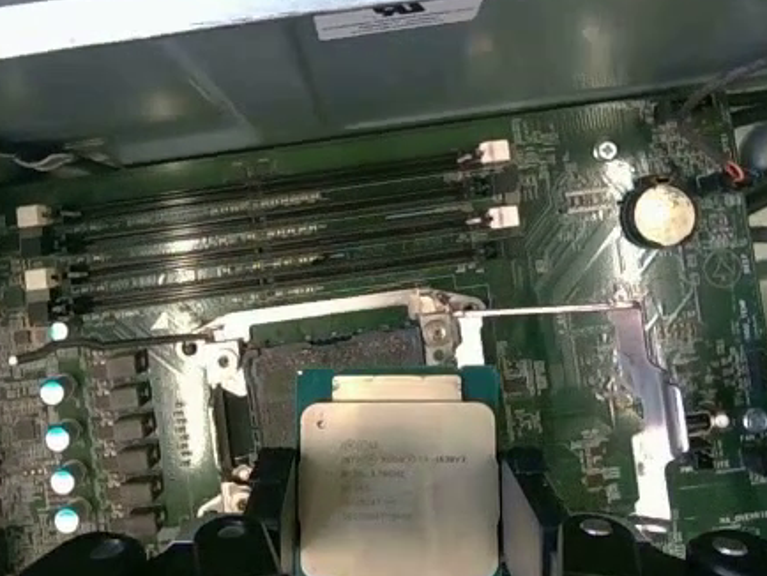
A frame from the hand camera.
Input: Suppose the cpu gets carried past the coin battery at pixel column 654, row 209 to its far side. Would it go left or right across the image?
Output: right
Input: If a scanner read the photo column by column starting from the right, which would it reach first: the coin battery at pixel column 654, row 209 or the cpu?
Output: the coin battery
Input: With +z pointing forward from the camera, does the coin battery at pixel column 654, row 209 have the greater z coordinate compared with the cpu?
Output: yes
Input: Trimming the picture strip by strip from its top, does the coin battery at pixel column 654, row 209 survive longer than the cpu?
Output: no
Input: Suppose a depth sensor read the cpu as exactly as far away as the coin battery at pixel column 654, row 209, and the reading for the coin battery at pixel column 654, row 209 was accurate. Was the reading for the cpu too high or too low?
Output: too high
